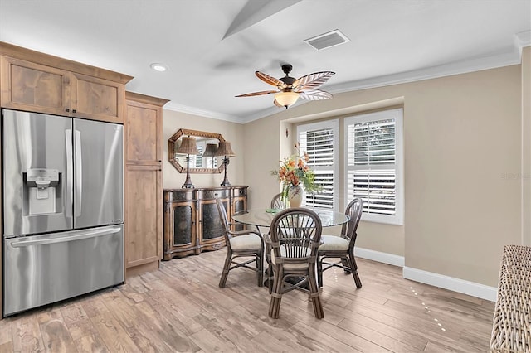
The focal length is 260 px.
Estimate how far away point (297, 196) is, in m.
3.141
